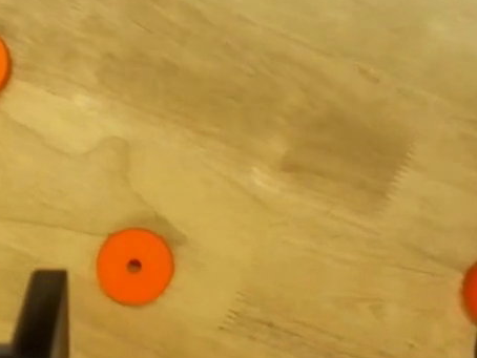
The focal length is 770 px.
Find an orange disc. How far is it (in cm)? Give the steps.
Position in the image: (137, 266)
Opposite edges: (96, 266), (173, 266)
Apparent size = 173 - 96 = 77 px
True size ~ 3.8 cm
Distance = focal length * true size / apparent size = 770 * 3.8 / 77 = 38.0 cm
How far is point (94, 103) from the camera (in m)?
0.376
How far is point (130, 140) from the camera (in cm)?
37.8
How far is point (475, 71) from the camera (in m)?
0.384
